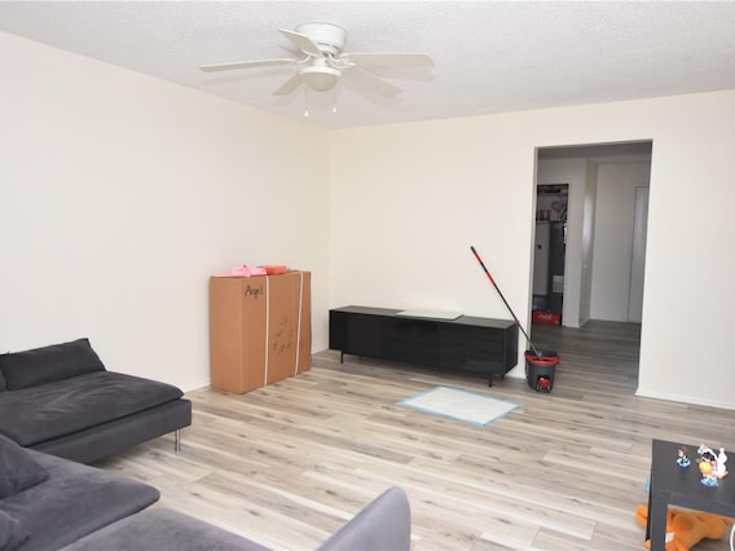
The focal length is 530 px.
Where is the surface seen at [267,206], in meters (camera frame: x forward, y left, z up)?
(5.24, 0.98, 0.68)

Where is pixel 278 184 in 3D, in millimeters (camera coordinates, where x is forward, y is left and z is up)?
(5373, 891, 920)

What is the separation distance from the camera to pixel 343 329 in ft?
18.1

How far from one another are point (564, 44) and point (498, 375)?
294 cm

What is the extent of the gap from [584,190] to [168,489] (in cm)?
673

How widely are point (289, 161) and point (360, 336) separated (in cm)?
195

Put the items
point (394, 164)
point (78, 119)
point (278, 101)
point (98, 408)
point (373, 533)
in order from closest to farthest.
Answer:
point (373, 533) < point (98, 408) < point (78, 119) < point (278, 101) < point (394, 164)

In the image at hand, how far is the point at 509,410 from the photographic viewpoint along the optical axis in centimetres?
414

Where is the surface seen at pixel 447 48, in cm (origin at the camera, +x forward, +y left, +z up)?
(326, -49, 140)

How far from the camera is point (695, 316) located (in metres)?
4.30

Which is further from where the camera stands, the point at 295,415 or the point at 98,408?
the point at 295,415

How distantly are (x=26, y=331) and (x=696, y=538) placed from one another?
153 inches

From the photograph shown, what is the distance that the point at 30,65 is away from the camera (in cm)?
339

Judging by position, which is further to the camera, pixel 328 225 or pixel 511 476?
pixel 328 225

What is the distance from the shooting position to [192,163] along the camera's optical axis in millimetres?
4467

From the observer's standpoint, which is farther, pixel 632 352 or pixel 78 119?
pixel 632 352

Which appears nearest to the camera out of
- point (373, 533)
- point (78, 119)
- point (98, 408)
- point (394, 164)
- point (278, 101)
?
point (373, 533)

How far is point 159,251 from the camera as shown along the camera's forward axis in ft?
14.0

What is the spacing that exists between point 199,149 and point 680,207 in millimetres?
4042

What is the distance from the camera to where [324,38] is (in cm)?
289

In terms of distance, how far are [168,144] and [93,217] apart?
0.87 metres

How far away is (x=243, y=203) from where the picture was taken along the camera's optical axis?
4.97 metres

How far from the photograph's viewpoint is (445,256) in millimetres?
5455
